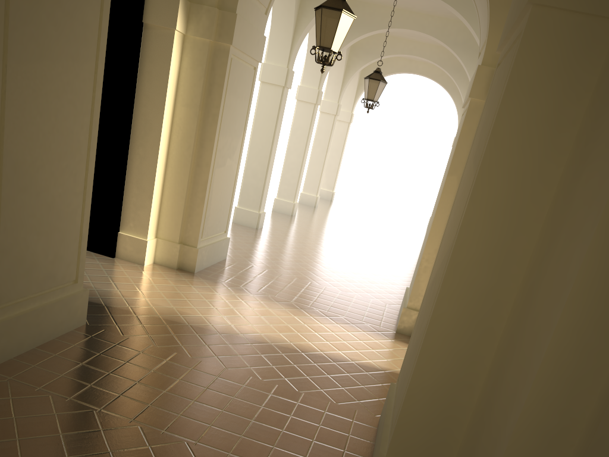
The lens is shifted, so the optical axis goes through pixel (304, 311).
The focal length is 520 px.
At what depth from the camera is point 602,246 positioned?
93.4 inches

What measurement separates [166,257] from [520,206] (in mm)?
6594

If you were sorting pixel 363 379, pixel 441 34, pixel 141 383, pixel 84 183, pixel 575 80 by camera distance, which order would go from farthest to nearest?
pixel 441 34, pixel 363 379, pixel 84 183, pixel 141 383, pixel 575 80

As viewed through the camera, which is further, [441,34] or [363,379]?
[441,34]

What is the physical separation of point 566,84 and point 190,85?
20.5 ft

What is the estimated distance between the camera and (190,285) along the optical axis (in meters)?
8.19

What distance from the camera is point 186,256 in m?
8.78

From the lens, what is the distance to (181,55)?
7857 mm

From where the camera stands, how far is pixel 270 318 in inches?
299

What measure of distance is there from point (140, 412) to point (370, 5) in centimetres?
1497

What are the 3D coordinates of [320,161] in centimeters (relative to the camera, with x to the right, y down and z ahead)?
(64, -591, 2052)

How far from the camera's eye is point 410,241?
1802cm

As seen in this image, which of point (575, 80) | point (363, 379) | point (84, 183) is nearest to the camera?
point (575, 80)

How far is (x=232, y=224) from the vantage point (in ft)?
44.9

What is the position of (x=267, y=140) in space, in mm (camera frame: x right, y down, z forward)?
(-940, -4321, 13176)

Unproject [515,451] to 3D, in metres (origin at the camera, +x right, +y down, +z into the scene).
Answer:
(1.10, 0.73, 2.72)

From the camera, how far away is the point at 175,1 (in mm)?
7353

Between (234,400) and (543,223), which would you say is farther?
(234,400)

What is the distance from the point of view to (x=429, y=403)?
381 centimetres

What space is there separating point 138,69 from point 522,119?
643 cm

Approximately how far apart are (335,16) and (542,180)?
3.70m

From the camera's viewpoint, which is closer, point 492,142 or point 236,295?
point 492,142

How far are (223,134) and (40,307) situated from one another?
4551mm
